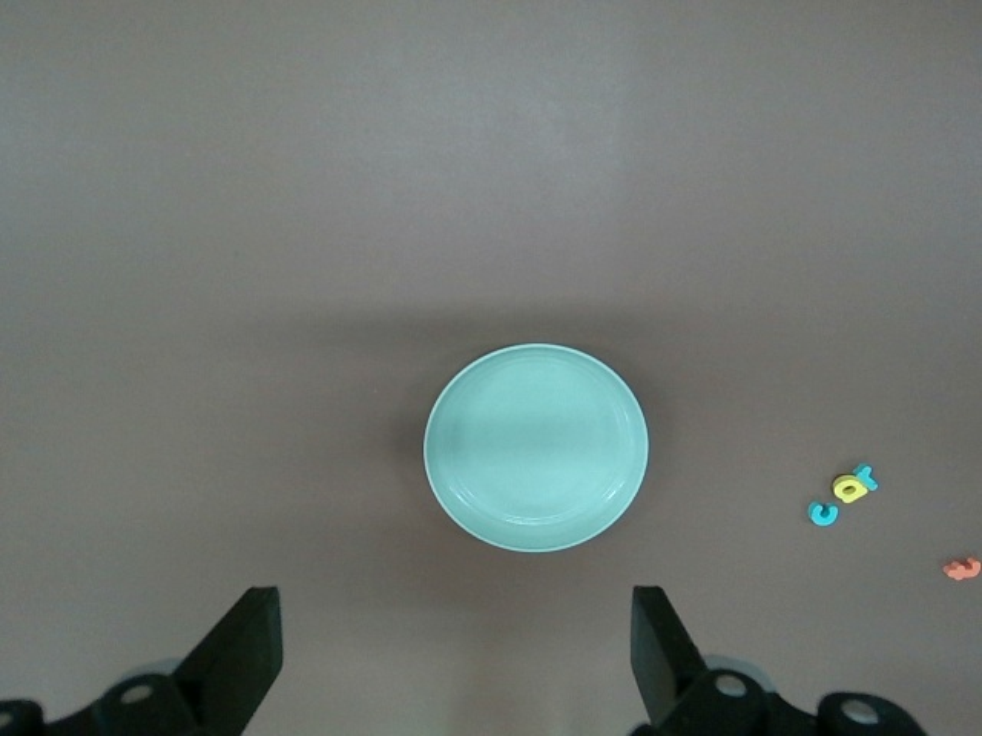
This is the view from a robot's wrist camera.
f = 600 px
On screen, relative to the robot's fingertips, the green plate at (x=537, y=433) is higher.
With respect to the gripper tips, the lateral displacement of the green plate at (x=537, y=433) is 1.9 inches to the right.
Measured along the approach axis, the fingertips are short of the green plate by 14.9 inches.
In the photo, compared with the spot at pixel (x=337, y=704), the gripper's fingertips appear higher.
